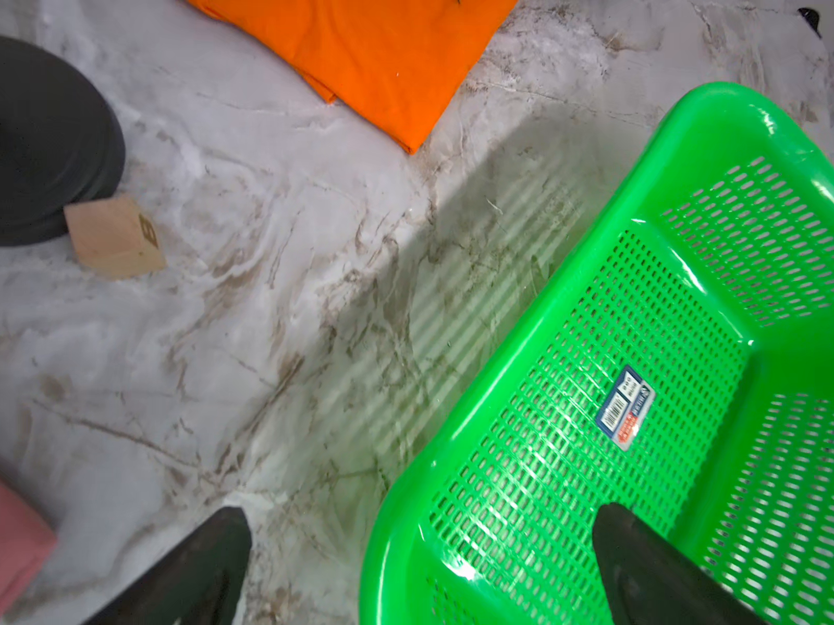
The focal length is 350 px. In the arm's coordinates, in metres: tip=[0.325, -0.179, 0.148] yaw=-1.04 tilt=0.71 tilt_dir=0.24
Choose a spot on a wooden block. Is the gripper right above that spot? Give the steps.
Wooden block: at (112, 233)
Where the gripper would land: (397, 481)
Error right in the picture ≈ -0.140 m
Error up in the picture ≈ 0.110 m
Picture right, in the arm's axes = (cos(yaw), sin(yaw)) = (cos(-1.04), sin(-1.04)) = (0.506, -0.862)
Picture up, in the arm's axes = (-sin(yaw), cos(yaw)) = (0.862, 0.506)
Move = error right × picture right + error up × picture up = -0.140 × (0.506, -0.862) + 0.110 × (0.862, 0.506) = (0.024, 0.176) m
Goal = tip + move = (0.325, -0.179) + (0.024, 0.176) = (0.349, -0.003) m
Distance to move = √(0.024² + 0.176²) = 0.178 m
Lined up (within 0.02 m)? 0.178 ≥ 0.02, so no
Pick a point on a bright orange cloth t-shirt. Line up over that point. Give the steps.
Bright orange cloth t-shirt: at (387, 55)
Where the gripper would land: (397, 481)
Error right in the picture ≈ 0.001 m
Error up in the picture ≈ 0.265 m
Picture right, in the arm's axes = (cos(yaw), sin(yaw)) = (cos(-1.04), sin(-1.04)) = (0.506, -0.862)
Picture up, in the arm's axes = (-sin(yaw), cos(yaw)) = (0.862, 0.506)
Move = error right × picture right + error up × picture up = 0.001 × (0.506, -0.862) + 0.265 × (0.862, 0.506) = (0.229, 0.133) m
Goal = tip + move = (0.325, -0.179) + (0.229, 0.133) = (0.554, -0.046) m
Distance to move = √(0.229² + 0.133²) = 0.265 m
Lined up already (within 0.02 m)? 0.265 ≥ 0.02, so no
